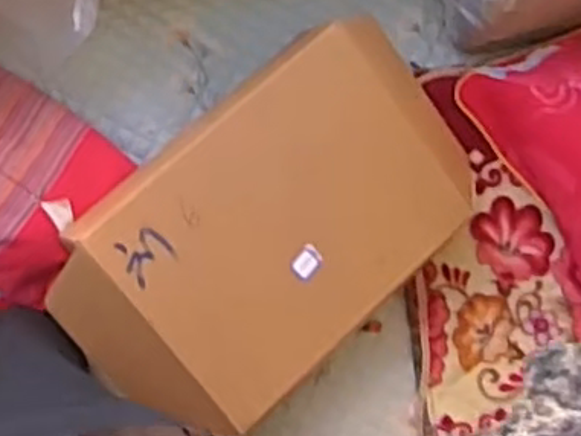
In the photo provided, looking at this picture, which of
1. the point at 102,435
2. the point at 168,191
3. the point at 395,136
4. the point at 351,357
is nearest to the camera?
the point at 102,435

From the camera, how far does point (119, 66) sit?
3.374 feet

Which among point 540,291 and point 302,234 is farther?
point 540,291

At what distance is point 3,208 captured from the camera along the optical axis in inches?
35.88

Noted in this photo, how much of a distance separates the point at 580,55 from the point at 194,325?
21.84 inches

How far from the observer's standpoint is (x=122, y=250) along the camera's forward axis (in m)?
0.88

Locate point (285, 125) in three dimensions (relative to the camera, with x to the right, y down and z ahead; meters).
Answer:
(-0.006, -0.093, 0.933)

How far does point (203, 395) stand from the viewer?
916 mm

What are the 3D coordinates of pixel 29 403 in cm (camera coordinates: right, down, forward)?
(-18.7, 13.3, 63.5)

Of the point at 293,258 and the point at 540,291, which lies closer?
the point at 293,258

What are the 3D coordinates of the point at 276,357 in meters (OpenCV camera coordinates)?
(-0.015, 0.144, 0.946)

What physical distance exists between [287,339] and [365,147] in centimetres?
21.5

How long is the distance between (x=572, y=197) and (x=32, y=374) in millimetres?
694

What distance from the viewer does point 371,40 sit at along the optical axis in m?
0.99

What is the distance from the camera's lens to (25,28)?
3.242 ft

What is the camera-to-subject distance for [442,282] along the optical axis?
3.652 feet

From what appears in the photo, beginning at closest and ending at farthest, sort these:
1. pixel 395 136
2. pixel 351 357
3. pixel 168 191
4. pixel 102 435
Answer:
pixel 102 435
pixel 168 191
pixel 395 136
pixel 351 357

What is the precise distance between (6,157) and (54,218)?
0.08 m

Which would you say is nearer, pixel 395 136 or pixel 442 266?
pixel 395 136

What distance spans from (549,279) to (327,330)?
334 mm

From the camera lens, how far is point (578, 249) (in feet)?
3.74

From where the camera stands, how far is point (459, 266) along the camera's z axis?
1125mm

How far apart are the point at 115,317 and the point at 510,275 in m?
0.50
